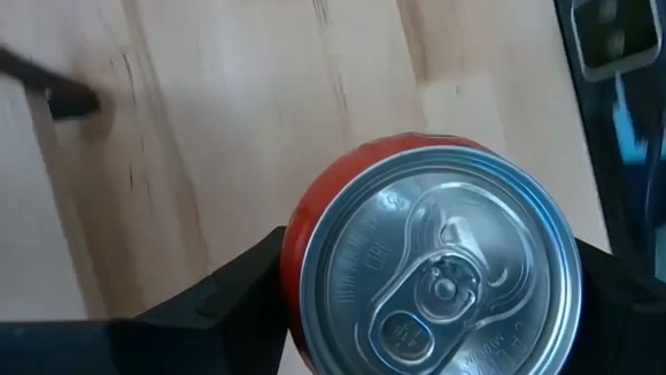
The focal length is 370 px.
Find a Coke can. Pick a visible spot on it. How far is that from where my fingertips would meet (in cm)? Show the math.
Where the fingertips would meet: at (404, 246), depth ≈ 11.0 cm
Coke can: at (432, 268), depth ≈ 7.0 cm
Forward = object depth − fingertip depth = 7.0 − 11.0 = -4.0 cm
Right of the fingertips ≈ 0.2 cm
Down from the fingertips ≈ -0.3 cm
Straight-line distance = √(forward² + right² + down²) = √((-4.0)² + 0.2² + (-0.3)²) = 4.0 cm
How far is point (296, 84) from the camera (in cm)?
18.3
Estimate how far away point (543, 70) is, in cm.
21.0
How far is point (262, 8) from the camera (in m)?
0.180
